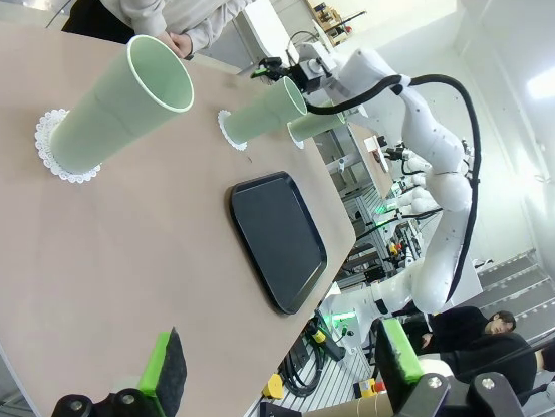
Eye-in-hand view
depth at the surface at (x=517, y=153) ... 4.1m
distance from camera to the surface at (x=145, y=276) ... 0.4m
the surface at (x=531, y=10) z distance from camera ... 1.9m
